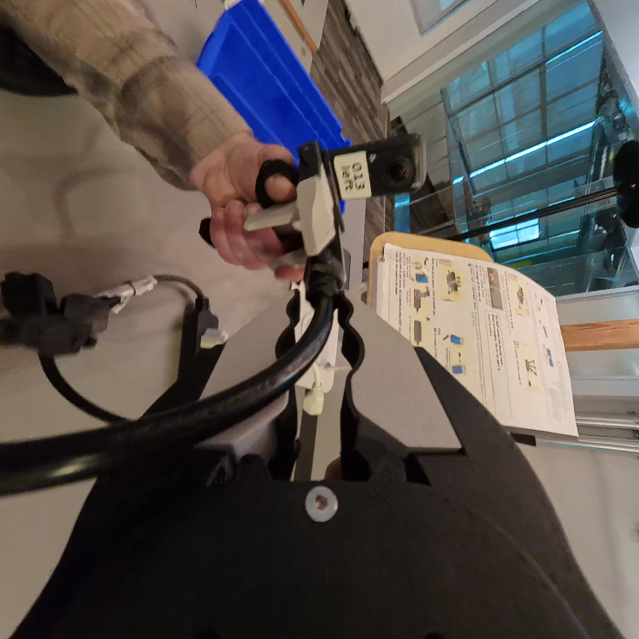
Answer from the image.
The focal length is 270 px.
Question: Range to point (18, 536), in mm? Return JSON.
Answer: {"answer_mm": 222}

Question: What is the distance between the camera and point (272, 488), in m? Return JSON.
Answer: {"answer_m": 0.052}

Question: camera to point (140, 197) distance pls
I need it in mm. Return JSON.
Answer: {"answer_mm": 335}

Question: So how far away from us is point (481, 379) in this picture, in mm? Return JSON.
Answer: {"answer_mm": 418}

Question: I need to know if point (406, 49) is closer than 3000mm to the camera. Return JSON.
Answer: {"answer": false}

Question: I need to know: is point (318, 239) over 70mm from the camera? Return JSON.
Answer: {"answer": true}

